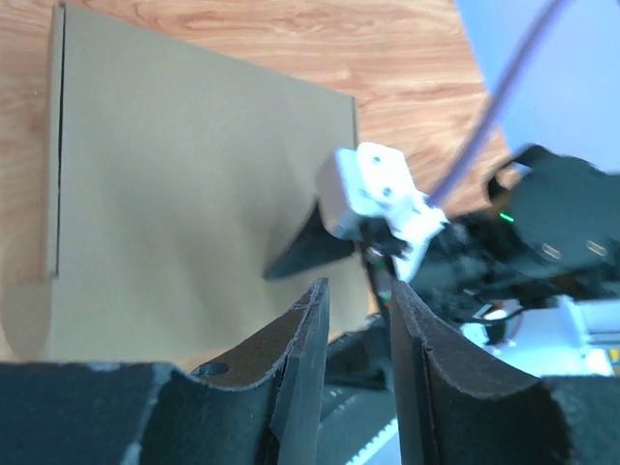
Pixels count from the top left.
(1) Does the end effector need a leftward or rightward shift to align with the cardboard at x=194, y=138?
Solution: left
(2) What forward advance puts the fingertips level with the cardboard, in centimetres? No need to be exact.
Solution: 17
